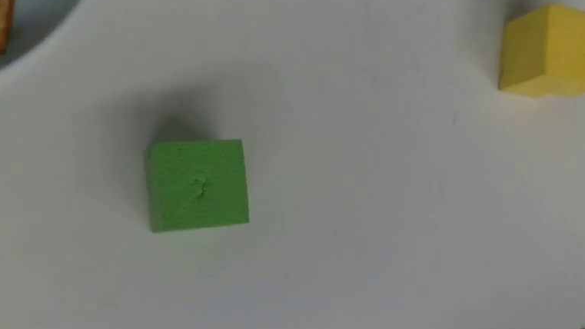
Kindly provide the distance between the surface at <222, 291> and the surface at <573, 315>. No need to be exact.
=> 186 mm
In this image, is the surface at <205, 181> over 600 mm away from the camera? (yes/no)
=> No
The surface at <222, 291> vs the surface at <486, 21>: is the first one nearer the camera? (yes/no)
=> Yes
Does the surface at <123, 125> lie farther from the camera than the surface at <573, 315>? (yes/no)
=> No
Estimate the distance between the camera and the surface at <145, 77>. No need to be exact.
=> 299 mm
Is the surface at <315, 84> less than 500 mm out from the lens? (yes/no)
=> Yes
If I drew a straight line from the surface at <145, 77> to the surface at <486, 21>, how long would it be? No need to be exact.
=> 178 mm
